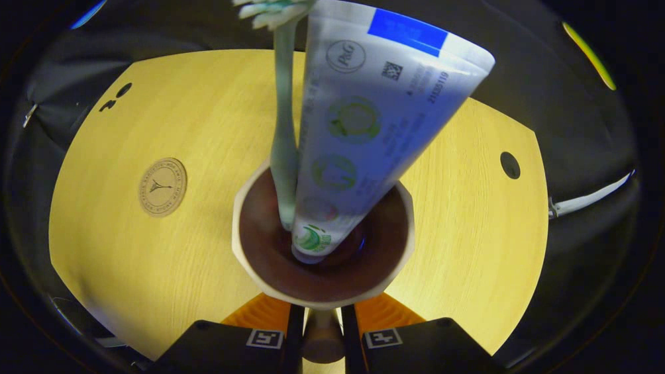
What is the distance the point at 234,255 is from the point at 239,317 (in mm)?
167

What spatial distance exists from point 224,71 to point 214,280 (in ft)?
1.333

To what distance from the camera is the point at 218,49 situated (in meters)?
0.320

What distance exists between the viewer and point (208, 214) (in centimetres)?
23.7

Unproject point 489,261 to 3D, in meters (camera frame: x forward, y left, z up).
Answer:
(0.246, -0.250, -0.134)

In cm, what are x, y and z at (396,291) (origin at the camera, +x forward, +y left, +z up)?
(22.9, -8.2, -15.0)

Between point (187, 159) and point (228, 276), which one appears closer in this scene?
point (228, 276)

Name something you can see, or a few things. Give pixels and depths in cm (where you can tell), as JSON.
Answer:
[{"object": "cup", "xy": [322, 286]}, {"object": "toothbrush", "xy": [283, 102]}, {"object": "coaster", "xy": [162, 187], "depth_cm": 23.8}, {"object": "desk", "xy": [491, 228], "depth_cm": 26.2}]

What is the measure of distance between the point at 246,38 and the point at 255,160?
0.916 ft

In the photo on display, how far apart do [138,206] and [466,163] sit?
52.7 centimetres

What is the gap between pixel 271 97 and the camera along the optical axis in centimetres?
29.7

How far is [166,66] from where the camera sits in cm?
31.6

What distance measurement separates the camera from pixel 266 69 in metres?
0.318

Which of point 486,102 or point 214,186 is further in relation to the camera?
point 486,102

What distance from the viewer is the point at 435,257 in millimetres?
245

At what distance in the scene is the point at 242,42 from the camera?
291 millimetres

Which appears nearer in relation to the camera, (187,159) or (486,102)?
(187,159)

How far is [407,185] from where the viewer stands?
272 millimetres
